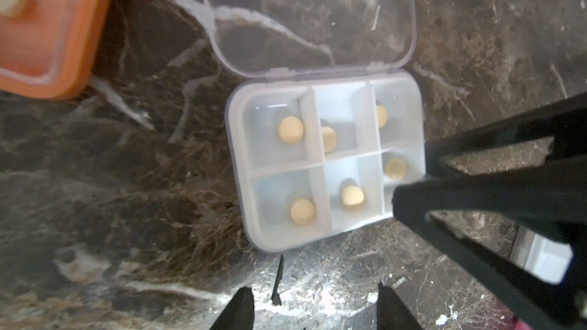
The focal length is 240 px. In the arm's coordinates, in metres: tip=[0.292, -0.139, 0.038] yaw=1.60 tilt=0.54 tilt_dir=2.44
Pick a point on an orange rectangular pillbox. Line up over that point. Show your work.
Orange rectangular pillbox: at (28, 24)
Spot straight below the gripper: (292, 267)
Offset right in the image ≈ -0.087 m
Offset up in the image ≈ 0.095 m
Image right, in the arm's axes = (cos(yaw), sin(yaw)) = (cos(1.60), sin(1.60)) = (-0.029, 1.000)
Image up, in the arm's axes = (-sin(yaw), cos(yaw)) = (-1.000, -0.029)
Move = offset right × image right + offset up × image up = -0.087 × (-0.029, 1.000) + 0.095 × (-1.000, -0.029) = (-0.092, -0.090) m
New position = tip + move = (0.292, -0.139) + (-0.092, -0.090) = (0.200, -0.229) m
Distance to move = √((-0.092)² + (-0.090)²) = 0.129 m
Lined up before moving (within 0.02 m)? 0.129 ≥ 0.02, so no
